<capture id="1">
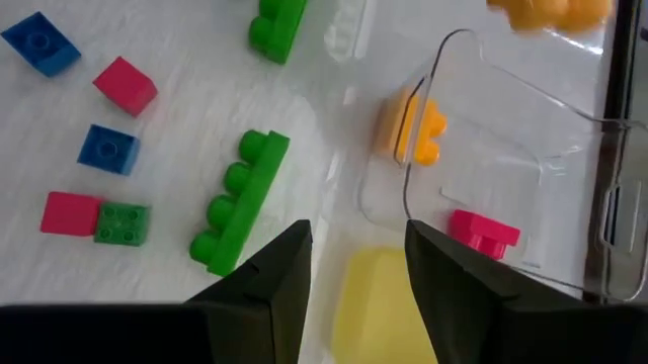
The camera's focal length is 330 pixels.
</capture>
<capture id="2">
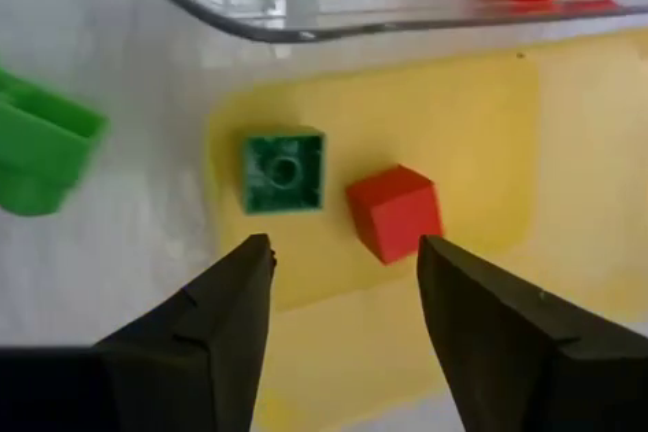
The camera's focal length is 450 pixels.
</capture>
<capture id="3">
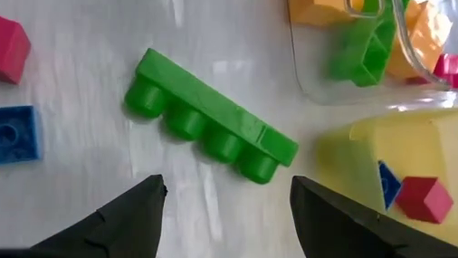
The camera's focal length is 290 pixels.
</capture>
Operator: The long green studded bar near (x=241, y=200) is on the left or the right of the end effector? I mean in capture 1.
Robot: left
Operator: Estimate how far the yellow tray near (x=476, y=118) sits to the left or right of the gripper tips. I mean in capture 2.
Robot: 8.1 cm right
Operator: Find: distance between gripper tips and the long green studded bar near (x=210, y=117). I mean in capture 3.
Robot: 9.4 cm
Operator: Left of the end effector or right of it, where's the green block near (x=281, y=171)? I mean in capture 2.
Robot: left
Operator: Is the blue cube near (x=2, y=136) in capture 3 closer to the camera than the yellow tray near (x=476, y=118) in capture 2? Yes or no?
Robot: yes
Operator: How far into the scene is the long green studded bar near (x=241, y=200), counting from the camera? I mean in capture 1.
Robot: 27.2 cm
